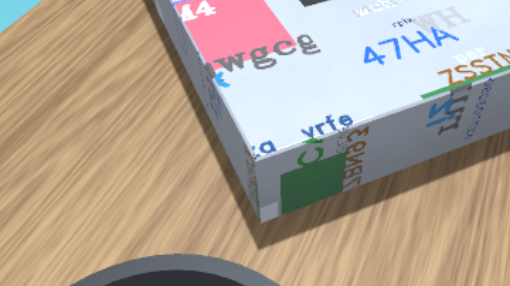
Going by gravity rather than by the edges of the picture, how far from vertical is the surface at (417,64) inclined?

Roughly 90°

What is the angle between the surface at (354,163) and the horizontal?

Roughly 90°

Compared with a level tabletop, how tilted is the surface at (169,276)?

Roughly 64°

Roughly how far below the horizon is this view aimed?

Roughly 49°

